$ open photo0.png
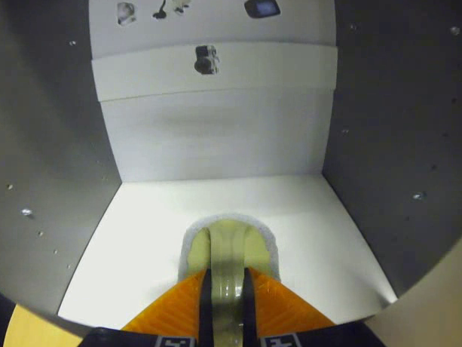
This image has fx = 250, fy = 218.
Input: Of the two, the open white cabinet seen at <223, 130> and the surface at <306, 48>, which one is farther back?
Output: Farther: the open white cabinet seen at <223, 130>
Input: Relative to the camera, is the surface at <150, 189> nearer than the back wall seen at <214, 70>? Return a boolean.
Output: false
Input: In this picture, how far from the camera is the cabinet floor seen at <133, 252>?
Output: That's 0.24 m.
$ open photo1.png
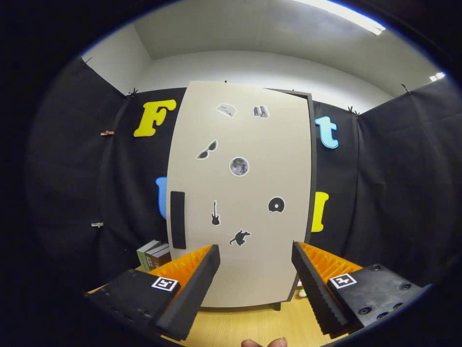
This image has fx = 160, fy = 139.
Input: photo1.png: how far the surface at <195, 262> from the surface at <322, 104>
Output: About 1.55 m, straight-line.
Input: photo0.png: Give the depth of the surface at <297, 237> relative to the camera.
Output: That's 0.26 m.
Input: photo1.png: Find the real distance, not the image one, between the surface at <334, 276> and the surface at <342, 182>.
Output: They're about 1.22 m apart.
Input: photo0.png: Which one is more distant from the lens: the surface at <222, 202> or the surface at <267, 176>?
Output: Looks like the surface at <267, 176>.
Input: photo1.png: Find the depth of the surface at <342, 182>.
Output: Close to 1.00 m.
